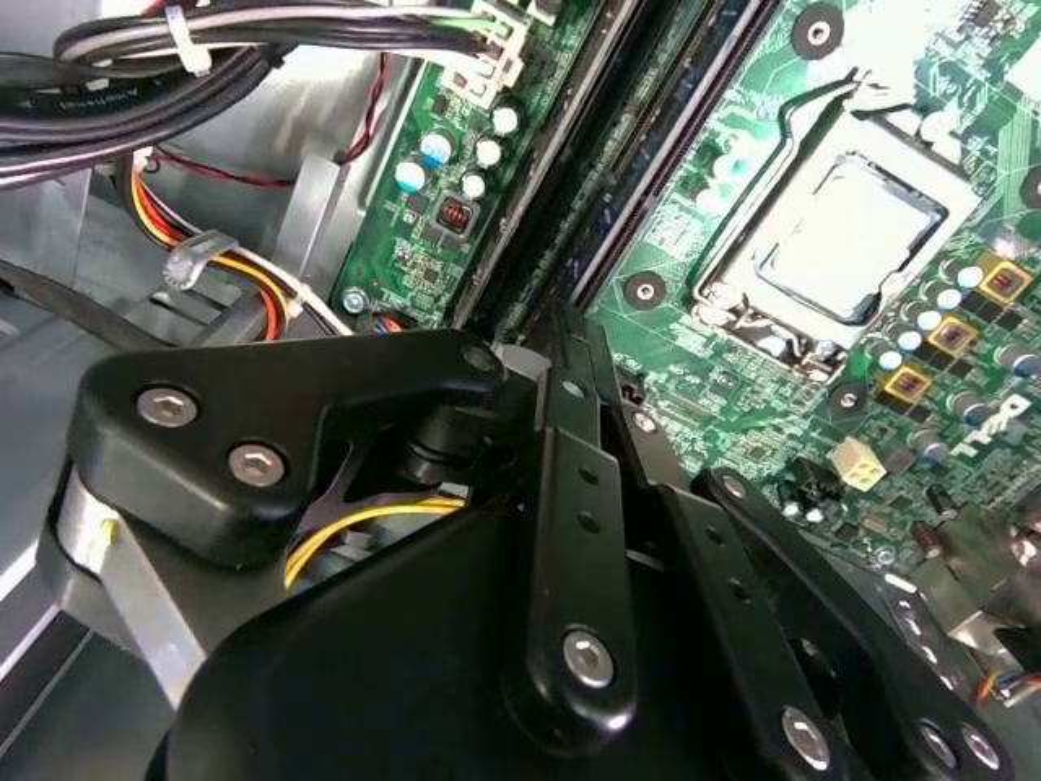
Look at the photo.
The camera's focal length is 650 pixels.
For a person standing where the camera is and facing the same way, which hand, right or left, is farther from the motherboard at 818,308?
left

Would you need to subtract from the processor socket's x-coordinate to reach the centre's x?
yes

